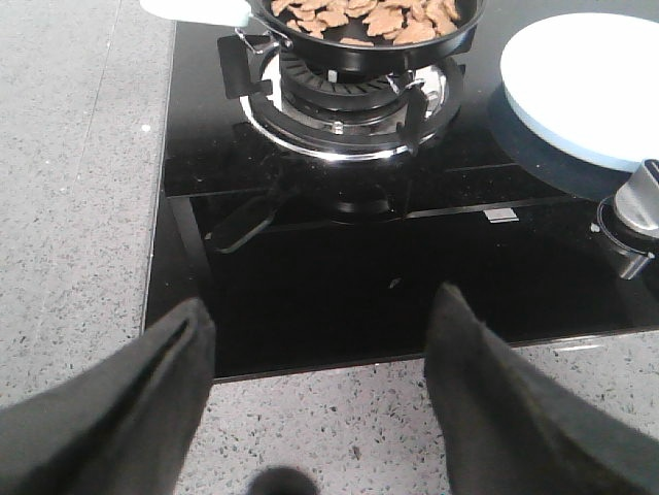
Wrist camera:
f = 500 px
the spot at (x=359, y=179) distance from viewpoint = 14.3 inches
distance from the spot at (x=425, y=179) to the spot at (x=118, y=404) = 12.3 inches
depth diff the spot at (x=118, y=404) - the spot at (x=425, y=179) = -11.4 inches
